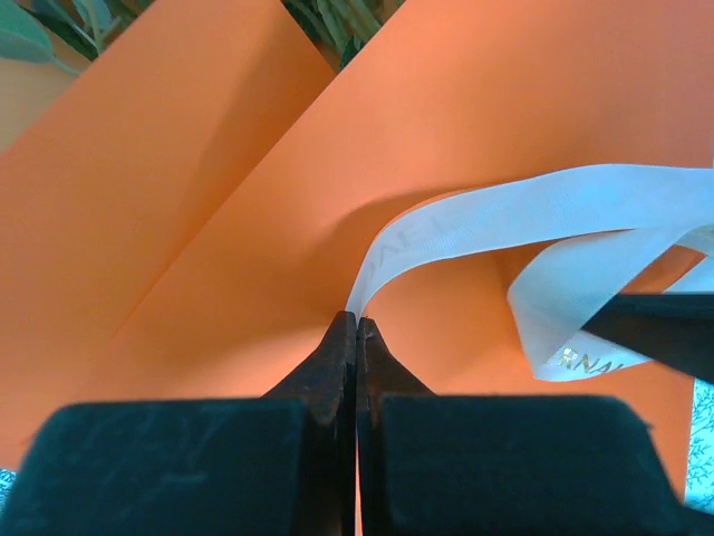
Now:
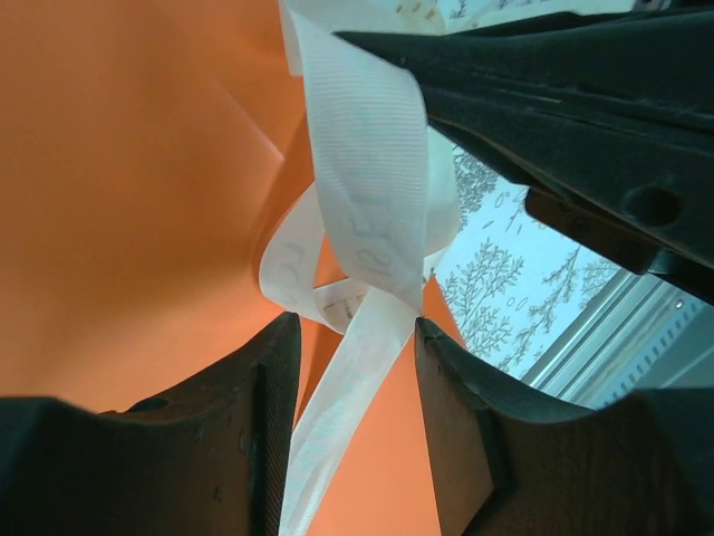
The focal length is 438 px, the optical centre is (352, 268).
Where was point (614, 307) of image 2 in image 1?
out of view
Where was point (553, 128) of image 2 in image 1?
moved
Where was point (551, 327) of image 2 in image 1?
out of view
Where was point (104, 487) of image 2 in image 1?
on the gripper
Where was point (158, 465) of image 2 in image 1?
on the gripper
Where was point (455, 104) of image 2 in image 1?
moved
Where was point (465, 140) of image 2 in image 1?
moved
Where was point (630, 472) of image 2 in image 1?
on the gripper
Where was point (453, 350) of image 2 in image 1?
on the gripper
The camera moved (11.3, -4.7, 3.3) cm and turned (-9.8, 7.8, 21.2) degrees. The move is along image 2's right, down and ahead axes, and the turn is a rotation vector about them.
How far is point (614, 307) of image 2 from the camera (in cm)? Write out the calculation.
Match in image 1: out of view, so can't triangulate
Estimated depth ≈ 34.8 cm
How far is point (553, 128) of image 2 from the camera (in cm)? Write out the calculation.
Match in image 1: it moved, so can't triangulate
Estimated depth ≈ 8.8 cm
